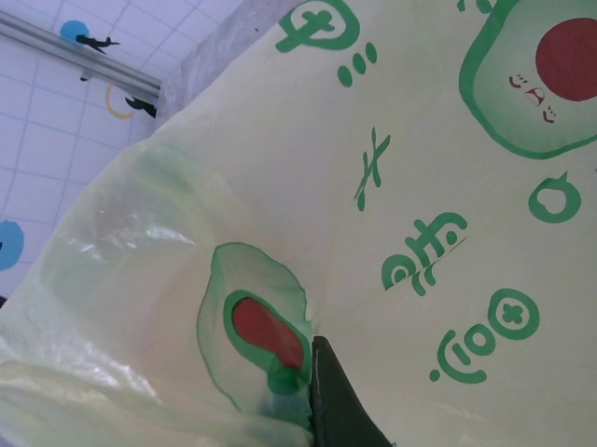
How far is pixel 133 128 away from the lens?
77.2 cm

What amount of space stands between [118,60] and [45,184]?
0.932ft

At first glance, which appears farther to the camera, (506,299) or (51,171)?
(51,171)

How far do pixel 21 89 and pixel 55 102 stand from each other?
0.051 metres

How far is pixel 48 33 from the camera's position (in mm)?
653

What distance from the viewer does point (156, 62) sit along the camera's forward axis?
28.45 inches

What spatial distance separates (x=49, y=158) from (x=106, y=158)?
97 mm

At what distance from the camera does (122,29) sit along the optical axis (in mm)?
635

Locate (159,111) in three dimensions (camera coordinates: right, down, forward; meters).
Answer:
(-0.287, -0.227, 0.728)

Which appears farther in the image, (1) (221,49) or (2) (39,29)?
(2) (39,29)

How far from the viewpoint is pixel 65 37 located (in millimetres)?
667

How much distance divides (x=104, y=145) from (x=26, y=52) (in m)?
0.197

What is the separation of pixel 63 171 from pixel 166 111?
221mm

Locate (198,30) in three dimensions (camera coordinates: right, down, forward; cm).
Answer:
(-17.9, -33.5, 62.5)

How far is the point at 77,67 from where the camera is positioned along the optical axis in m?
0.703

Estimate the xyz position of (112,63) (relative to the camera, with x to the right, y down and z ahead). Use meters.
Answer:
(-0.380, -0.321, 0.723)

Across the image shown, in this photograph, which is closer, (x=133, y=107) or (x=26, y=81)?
(x=26, y=81)

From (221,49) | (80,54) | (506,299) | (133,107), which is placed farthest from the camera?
(133,107)

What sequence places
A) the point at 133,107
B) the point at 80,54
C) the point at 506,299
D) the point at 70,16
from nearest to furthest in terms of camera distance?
the point at 506,299 → the point at 70,16 → the point at 80,54 → the point at 133,107

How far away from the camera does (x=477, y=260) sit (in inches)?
8.34

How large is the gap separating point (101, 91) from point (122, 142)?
0.108m

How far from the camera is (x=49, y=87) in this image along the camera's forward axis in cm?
67.1

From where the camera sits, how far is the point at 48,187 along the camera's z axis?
0.655 metres
